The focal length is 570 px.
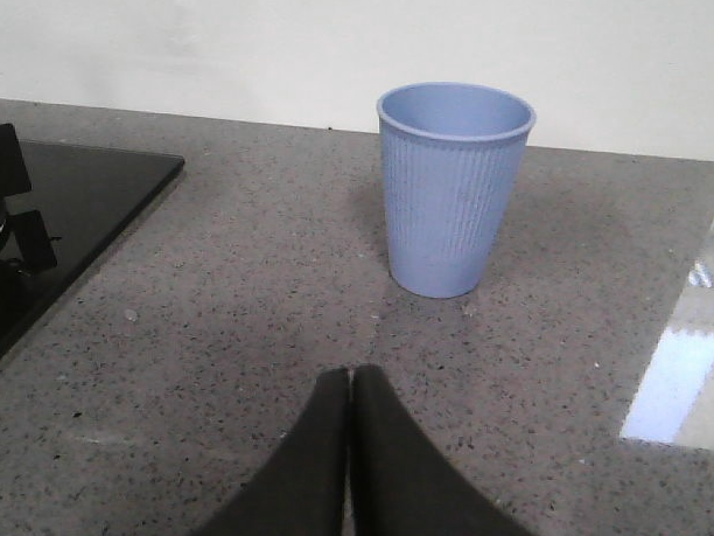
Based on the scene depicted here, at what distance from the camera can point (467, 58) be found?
49.1cm

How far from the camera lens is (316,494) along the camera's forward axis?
7.2 centimetres

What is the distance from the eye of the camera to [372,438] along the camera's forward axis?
0.282 feet

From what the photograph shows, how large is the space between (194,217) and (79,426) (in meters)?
0.184

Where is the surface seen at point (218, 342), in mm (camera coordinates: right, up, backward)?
(-73, -39, -302)

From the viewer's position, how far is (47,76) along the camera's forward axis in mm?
562

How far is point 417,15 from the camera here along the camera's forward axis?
48.3 centimetres

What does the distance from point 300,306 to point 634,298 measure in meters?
0.198

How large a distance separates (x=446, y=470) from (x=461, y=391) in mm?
208

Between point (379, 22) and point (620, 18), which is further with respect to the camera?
point (379, 22)

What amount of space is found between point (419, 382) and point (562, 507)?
3.24 inches

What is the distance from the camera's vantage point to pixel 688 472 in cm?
24.7

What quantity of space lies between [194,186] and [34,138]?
0.174m

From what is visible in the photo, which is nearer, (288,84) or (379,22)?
(379,22)

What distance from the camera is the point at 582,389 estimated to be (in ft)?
0.929

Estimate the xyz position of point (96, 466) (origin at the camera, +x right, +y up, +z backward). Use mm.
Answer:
(-108, -82, -241)

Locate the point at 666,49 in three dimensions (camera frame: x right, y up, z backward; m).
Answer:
(0.246, 0.174, -0.455)

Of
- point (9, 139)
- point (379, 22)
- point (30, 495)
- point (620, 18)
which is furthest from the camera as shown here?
point (379, 22)

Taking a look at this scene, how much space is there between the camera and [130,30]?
525 mm

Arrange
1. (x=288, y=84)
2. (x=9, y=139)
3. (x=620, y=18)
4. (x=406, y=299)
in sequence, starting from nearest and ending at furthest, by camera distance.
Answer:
(x=406, y=299) < (x=9, y=139) < (x=620, y=18) < (x=288, y=84)

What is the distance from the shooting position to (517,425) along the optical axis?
0.264m

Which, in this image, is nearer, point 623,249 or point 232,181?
point 623,249

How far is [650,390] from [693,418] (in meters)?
0.021
